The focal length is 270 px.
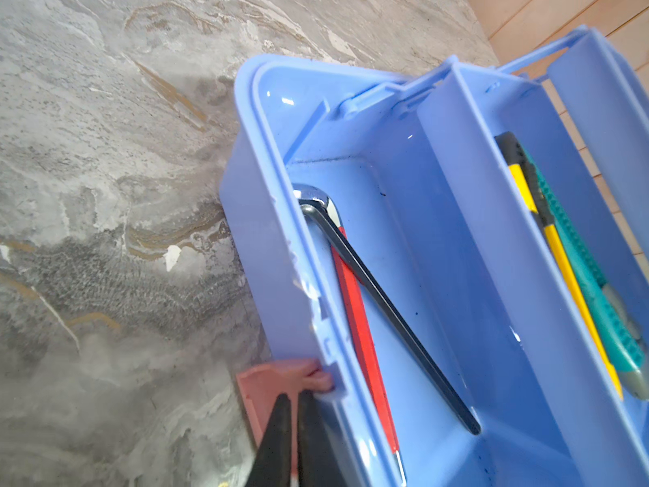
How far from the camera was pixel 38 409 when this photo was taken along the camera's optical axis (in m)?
0.090

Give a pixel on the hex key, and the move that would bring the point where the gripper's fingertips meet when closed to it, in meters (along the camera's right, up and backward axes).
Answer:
(388, 303), offset (0.053, 0.016, -0.094)

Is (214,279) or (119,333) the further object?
(214,279)

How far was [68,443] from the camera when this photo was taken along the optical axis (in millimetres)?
92

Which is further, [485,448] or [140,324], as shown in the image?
[485,448]

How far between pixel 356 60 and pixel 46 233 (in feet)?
0.942

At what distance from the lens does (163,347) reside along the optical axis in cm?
11.9

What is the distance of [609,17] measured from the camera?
0.495 m

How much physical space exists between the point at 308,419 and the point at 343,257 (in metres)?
0.108

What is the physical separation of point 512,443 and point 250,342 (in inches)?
7.23

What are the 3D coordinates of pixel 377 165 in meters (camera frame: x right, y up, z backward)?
(0.041, 0.058, -0.226)

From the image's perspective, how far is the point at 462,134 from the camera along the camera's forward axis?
0.440 feet

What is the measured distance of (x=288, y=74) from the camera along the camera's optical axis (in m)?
0.115

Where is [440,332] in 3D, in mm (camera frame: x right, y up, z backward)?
(85, -63, -214)

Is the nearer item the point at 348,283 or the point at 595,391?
the point at 595,391

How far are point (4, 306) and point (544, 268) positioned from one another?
214 millimetres

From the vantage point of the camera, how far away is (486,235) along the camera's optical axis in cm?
13.4

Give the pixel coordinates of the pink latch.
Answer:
(271, 380)

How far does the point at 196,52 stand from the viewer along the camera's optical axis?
0.179 metres
